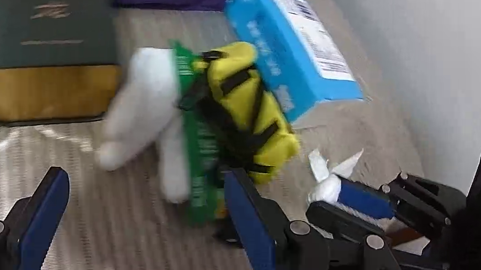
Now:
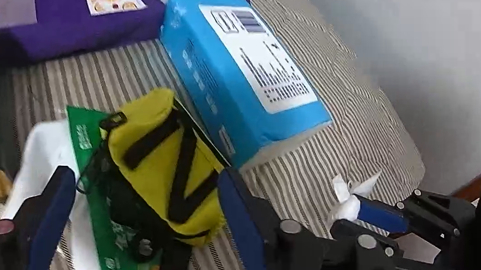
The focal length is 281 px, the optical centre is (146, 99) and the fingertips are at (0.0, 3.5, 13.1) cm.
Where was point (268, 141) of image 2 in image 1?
[323, 99]
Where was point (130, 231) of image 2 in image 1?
[213, 155]
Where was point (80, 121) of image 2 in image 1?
[179, 53]
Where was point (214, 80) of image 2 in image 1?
[281, 46]
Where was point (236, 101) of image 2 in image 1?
[299, 64]
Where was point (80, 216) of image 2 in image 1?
[177, 134]
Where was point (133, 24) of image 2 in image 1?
out of view
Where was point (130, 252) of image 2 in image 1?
[210, 175]
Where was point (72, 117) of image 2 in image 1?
[175, 47]
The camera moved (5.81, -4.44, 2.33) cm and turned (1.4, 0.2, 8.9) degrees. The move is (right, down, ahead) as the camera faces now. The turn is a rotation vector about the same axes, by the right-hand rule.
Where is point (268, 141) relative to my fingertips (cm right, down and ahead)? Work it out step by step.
In image 1: (323, 99)
Lens distortion: too large to triangulate
Depth by eye: about 16.4 cm
Right of the camera: about 7.7 cm
Down from the camera: about 2.6 cm
From the fingertips = (right, down, depth) - fingertips = (7.7, 2.6, 16.4) - (0.0, 3.5, 13.1) = (7.7, -0.9, 3.3) cm
Between the fingers? no
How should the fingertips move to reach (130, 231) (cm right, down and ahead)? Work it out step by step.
In image 1: (213, 155)
Lens distortion: noticeable, but triangulation still works here
Without the rotation = (213, 155) rotated by (-1.4, -0.2, -8.9) degrees = (221, 151)
Parallax in x = 221 - 130 = 91 px
Pixels from centre = 221 - 146 = 75 px
Depth = (focal length * move right - pixels from centre * move ahead) / parallax = (281 * 5.81 - 75 * 2.33) / 91 = (1632.61 - 174.75) / 91 = 1457.86 / 91 = 16.0 cm
Right of the camera: about -1.0 cm
Down from the camera: about 8.1 cm
From the fingertips = (right, down, depth) - fingertips = (-1.0, 8.1, 16.0) - (0.0, 3.5, 13.1) = (-1.0, 4.6, 2.9) cm
Between the fingers? no
